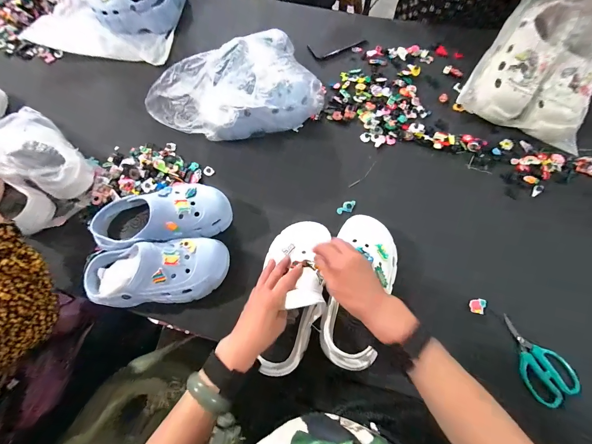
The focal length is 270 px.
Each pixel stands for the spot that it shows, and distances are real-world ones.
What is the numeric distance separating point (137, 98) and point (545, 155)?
3.605ft

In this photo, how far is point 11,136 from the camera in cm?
60.2

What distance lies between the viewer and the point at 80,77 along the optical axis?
0.817m

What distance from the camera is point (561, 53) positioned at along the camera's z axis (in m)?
0.599

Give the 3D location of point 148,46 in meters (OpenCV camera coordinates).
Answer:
(-0.434, -0.513, 0.794)

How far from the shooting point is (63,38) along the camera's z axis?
2.626 feet

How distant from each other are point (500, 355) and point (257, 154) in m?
0.697

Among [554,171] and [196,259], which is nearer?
[196,259]

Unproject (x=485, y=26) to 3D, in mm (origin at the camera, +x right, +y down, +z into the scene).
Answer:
(507, -525, 736)

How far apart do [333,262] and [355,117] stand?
0.461 m

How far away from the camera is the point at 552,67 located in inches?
24.05

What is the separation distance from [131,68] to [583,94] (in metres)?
1.148

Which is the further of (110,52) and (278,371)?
(110,52)

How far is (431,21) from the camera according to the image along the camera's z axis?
2.630ft

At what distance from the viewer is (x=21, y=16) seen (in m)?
0.816

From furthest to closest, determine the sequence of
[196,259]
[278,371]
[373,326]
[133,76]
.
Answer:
1. [133,76]
2. [196,259]
3. [278,371]
4. [373,326]

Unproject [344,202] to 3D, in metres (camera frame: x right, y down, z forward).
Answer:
(0.108, -0.043, 0.608)

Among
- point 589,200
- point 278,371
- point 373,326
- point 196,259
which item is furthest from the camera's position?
point 589,200

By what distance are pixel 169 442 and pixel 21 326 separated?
351 mm

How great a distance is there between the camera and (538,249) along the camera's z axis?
0.691 metres

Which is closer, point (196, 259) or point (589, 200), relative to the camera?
point (196, 259)

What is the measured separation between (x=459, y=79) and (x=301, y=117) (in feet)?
1.442

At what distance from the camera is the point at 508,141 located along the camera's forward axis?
0.648 metres
